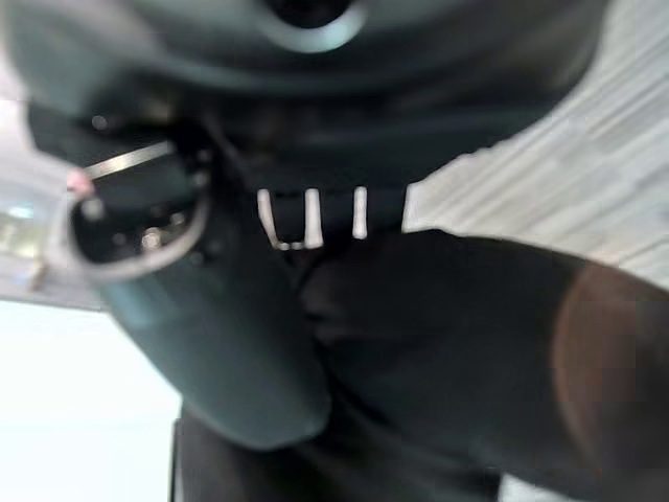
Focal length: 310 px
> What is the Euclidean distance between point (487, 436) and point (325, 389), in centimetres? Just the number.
4.4
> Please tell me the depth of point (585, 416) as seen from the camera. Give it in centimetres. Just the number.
9.6
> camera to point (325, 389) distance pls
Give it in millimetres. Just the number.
76
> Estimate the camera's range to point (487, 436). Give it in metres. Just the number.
0.081
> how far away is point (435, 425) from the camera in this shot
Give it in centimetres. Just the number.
8.0
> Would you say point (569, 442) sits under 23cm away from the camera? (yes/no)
Yes
